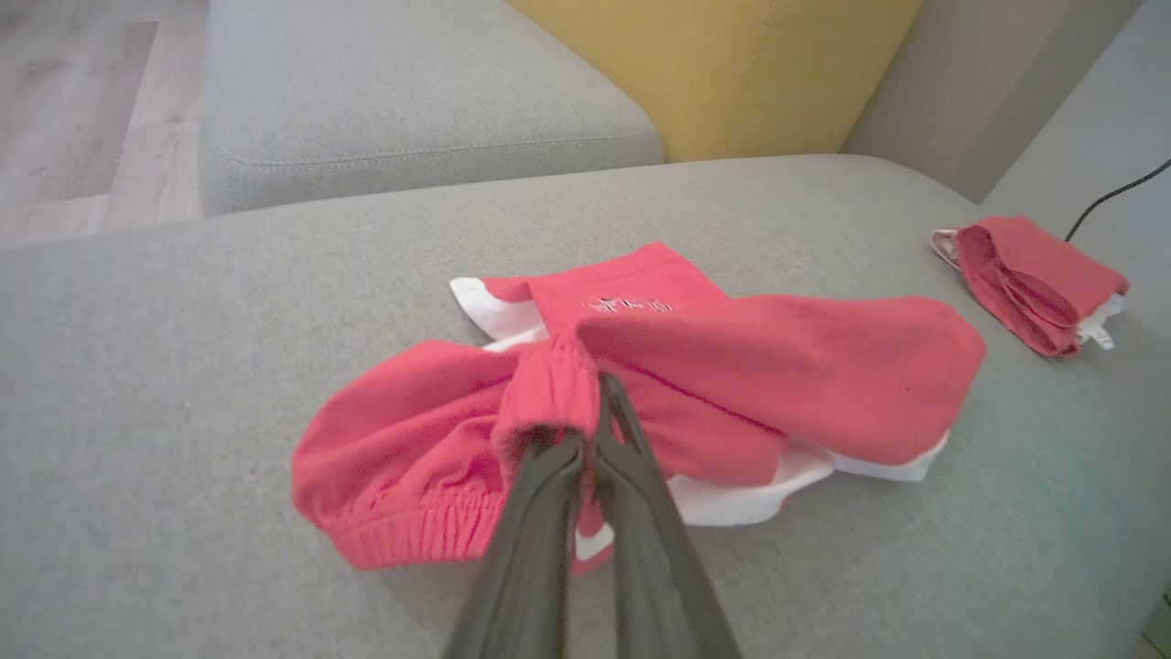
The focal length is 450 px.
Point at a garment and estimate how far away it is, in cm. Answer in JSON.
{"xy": [1047, 289], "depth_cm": 33.4}
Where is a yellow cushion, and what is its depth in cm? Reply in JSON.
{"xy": [750, 74], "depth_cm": 56.3}
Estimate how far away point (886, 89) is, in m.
0.681
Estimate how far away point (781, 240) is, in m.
0.366
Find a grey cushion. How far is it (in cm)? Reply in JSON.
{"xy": [380, 94], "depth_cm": 49.4}
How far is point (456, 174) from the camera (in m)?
0.499
